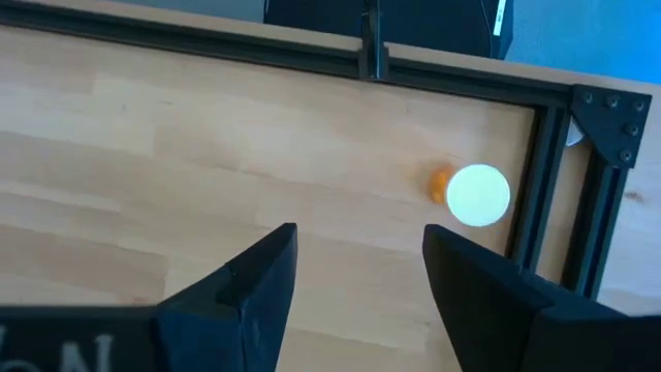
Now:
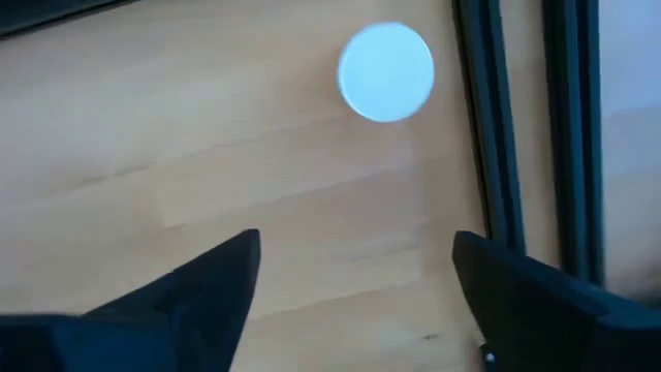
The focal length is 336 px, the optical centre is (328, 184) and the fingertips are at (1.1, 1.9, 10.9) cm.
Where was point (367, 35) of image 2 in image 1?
[475, 168]
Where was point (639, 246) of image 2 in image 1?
out of view
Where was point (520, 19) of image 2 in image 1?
[564, 196]
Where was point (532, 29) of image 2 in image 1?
[570, 206]
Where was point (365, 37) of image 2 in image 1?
[472, 169]
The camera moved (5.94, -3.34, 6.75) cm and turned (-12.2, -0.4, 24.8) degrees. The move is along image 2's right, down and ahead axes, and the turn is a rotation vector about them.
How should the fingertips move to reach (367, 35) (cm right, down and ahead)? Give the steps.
Match in image 1: (475, 168)
Lens distortion: small
Corrected for the turn = (475, 168) rotated by (12.2, 0.4, -24.8) degrees = (448, 31)
Shift in x = 448 - 367 = 81 px
Pixels from centre = 448 - 328 = 120 px
Depth = (focal length × move right - pixels from centre × move ahead) / shift = (336 × 5.94 - 120 × 6.75) / 81 = (1995.84 - 810) / 81 = 1185.84 / 81 = 14.6 cm
Right of the camera = (x - centre x) × depth / focal length = (367 - 328) × 14.6 / 336 = 1.7 cm
Down from the camera = (y - centre y) × depth / focal length = (35 - 184) × 14.6 / 336 = -6.5 cm
From the fingertips = (right, down, depth) - fingertips = (1.7, -6.5, 14.6) - (1.1, 1.9, 10.9) = (0.6, -8.4, 3.7) cm
Is that point where the fingertips would close? no
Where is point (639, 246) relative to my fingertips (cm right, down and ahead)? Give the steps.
Match in image 1: out of view, so can't triangulate
Depth by eye ≈ 24.0 cm
Right of the camera ≈ 22.5 cm
Down from the camera ≈ 4.5 cm
From the fingertips = (right, down, depth) - fingertips = (22.5, 4.5, 24.0) - (1.1, 1.9, 10.9) = (21.4, 2.6, 13.1) cm
Is that point where the fingertips would close? no
